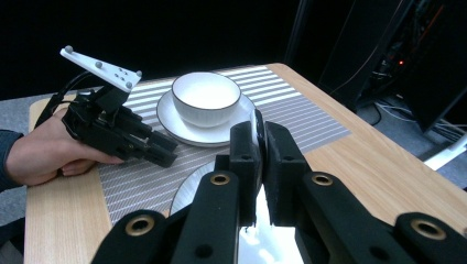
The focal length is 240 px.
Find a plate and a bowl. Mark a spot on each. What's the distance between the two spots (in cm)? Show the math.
Plate: at (209, 136), depth ≈ 40.7 cm
Bowl: at (206, 92), depth ≈ 44.7 cm
Gap in the image plane ≈ 8.2 cm
Depth gap = 44.7 - 40.7 = 4.0 cm
Distance = √(gap in the image plane² + depth gap²) = √(8.2² + 4.0²) = 9.1 cm
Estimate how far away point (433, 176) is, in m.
0.421
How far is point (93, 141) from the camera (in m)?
0.269
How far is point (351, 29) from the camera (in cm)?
130.7
